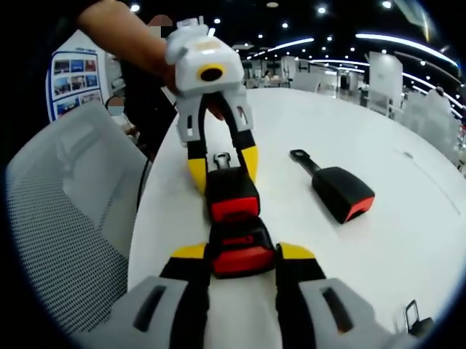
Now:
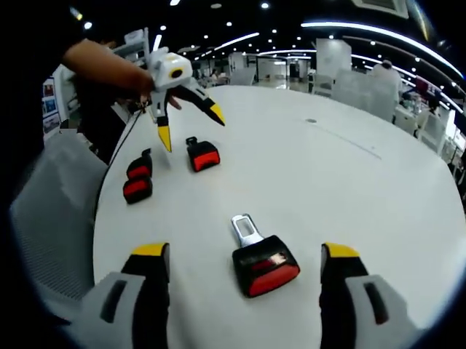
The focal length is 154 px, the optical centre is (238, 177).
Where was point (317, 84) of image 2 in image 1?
[372, 101]
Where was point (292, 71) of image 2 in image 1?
[342, 83]
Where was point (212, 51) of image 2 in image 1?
[265, 52]
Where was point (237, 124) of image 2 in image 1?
[344, 142]
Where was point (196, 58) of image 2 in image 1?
[249, 57]
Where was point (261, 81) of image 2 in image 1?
[312, 89]
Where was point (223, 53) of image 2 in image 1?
[275, 55]
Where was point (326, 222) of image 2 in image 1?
out of view
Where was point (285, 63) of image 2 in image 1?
[336, 74]
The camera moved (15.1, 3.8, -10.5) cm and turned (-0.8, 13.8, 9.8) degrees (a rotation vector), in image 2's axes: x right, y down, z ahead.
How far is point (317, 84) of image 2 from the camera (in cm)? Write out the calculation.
In image 1: (372, 101)
Lens distortion: too large to triangulate
Estimated depth ≈ 224.0 cm
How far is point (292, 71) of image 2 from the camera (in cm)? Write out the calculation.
In image 1: (342, 83)
Lens distortion: too large to triangulate
Estimated depth ≈ 456.9 cm
